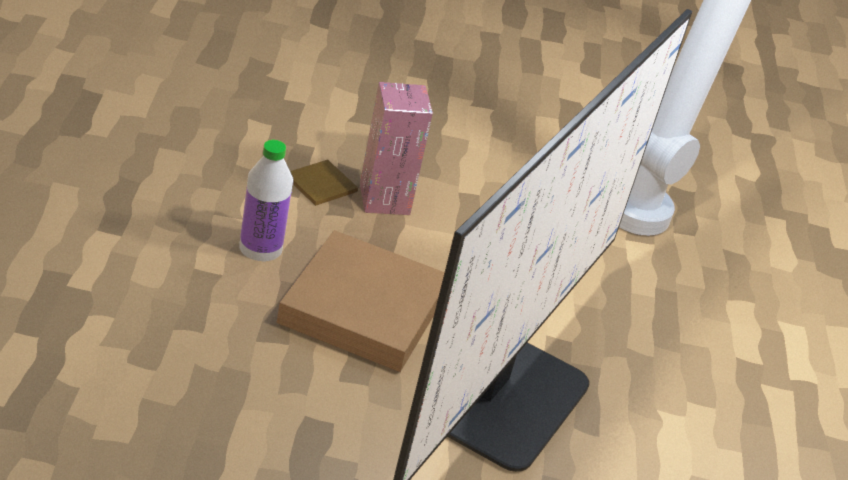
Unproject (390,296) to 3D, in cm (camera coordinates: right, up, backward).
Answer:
(-4.5, -7.6, -187.5)

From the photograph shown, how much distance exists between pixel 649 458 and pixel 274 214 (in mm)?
594

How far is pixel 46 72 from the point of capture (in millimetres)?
2204

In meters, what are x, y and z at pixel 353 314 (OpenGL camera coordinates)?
(-0.093, -0.098, -1.834)

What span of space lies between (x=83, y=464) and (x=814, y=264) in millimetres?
1173

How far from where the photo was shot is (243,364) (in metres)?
1.779

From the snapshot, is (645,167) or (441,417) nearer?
(441,417)

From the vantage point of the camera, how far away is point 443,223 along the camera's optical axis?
6.840 ft

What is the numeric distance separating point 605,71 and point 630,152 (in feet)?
2.439

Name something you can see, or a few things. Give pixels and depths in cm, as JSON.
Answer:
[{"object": "bottle", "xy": [266, 205], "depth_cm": 188.1}]

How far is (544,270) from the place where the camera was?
1679 millimetres

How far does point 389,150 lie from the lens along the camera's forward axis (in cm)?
200.3

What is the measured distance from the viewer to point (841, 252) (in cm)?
221.3

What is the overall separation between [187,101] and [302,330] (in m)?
0.548

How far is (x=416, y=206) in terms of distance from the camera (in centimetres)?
210.5

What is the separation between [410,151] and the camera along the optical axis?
2.009 metres

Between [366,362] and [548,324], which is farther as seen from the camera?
[548,324]

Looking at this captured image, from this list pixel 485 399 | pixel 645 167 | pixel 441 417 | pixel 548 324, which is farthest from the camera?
pixel 645 167
